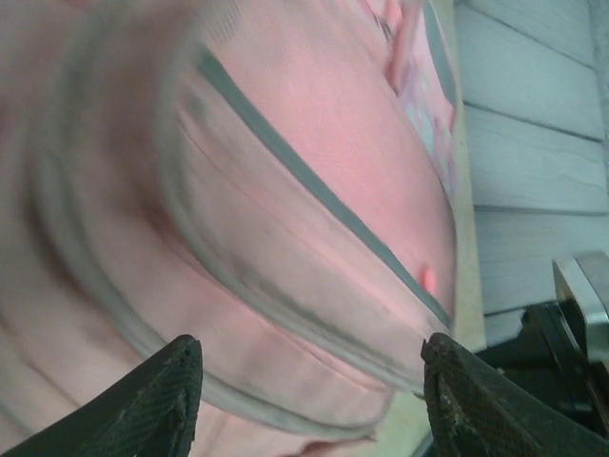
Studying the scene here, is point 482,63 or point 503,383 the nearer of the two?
point 503,383

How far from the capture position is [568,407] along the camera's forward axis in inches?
7.47

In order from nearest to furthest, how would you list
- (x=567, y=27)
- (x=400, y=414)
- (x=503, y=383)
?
1. (x=503, y=383)
2. (x=400, y=414)
3. (x=567, y=27)

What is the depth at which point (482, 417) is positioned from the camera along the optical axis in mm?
68

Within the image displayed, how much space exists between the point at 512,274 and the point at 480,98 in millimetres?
355

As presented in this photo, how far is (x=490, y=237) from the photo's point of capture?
748mm

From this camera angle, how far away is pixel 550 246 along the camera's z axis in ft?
2.28

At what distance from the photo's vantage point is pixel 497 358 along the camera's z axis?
221 mm

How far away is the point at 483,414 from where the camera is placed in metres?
0.07

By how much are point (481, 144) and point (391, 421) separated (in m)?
0.57

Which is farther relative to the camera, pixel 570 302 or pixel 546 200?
pixel 546 200

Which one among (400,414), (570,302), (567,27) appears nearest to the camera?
(570,302)

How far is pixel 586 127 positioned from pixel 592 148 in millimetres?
38

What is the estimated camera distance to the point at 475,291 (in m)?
0.70

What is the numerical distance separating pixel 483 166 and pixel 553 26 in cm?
26.6

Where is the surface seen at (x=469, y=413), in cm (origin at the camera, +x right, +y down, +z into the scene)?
(3.3, 3.7, 7.3)

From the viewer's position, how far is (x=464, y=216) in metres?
0.68

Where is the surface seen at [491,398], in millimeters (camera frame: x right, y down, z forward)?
(33, 30, 65)

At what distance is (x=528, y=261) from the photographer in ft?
2.34

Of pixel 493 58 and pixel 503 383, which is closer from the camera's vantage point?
pixel 503 383

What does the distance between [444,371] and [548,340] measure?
0.571 feet

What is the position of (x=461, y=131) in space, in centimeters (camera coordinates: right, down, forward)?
(30.0, -18.2, 70.0)

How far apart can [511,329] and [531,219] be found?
0.22 m
